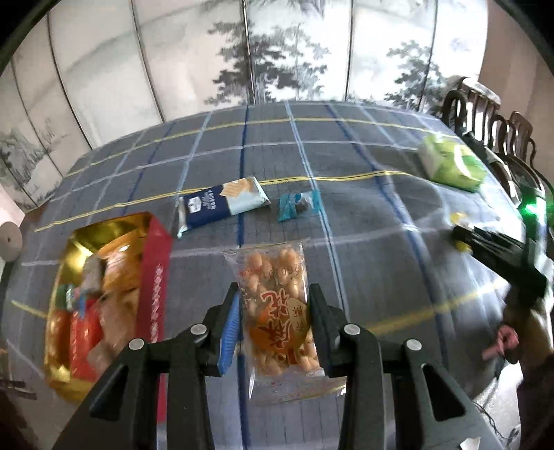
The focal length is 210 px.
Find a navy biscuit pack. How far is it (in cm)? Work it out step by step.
Position in the image: (208, 205)
Endpoints: (178, 218), (261, 186)
Size in the image = sqrt((261 - 178)^2 + (218 - 186)^2) = 89 px
True size: about 11.8 cm
Depth = focal length * true size / size in the image = 210 * 11.8 / 89 = 27.8 cm
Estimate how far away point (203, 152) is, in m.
0.373
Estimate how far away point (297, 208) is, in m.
0.256
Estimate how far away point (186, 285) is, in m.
0.219
